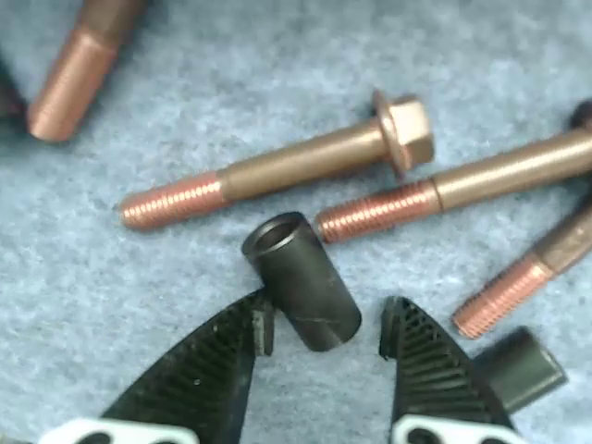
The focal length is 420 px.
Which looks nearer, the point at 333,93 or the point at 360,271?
the point at 333,93

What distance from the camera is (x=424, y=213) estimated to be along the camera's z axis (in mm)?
99

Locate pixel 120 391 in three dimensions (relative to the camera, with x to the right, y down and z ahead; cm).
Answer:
(-6.0, 5.4, 13.4)

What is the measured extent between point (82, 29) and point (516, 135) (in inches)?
3.78

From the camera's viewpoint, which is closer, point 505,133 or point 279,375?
point 505,133

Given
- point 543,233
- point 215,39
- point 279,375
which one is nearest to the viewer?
point 215,39

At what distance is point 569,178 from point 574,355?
0.060m

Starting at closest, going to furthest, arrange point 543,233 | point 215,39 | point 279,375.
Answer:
point 215,39 → point 543,233 → point 279,375

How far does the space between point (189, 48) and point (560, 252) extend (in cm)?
10.0

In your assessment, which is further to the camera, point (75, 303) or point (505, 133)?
point (75, 303)

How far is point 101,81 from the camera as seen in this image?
89 millimetres

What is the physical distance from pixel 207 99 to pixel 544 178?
0.078m

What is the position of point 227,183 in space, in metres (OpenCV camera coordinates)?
(-0.018, -0.009, 0.095)

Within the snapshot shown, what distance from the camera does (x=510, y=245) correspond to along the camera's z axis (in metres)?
0.112

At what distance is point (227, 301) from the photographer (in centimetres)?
11.9

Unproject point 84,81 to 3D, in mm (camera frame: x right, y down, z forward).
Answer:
(-46, -29, 87)

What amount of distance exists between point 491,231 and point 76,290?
11.4cm

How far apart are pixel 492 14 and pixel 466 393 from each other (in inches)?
3.11

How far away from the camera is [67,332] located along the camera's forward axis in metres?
0.123

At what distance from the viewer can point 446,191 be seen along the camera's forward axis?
0.096 metres

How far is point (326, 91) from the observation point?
9.4 cm

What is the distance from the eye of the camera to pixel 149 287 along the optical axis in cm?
11.7

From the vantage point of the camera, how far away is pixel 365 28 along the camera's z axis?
8.9cm
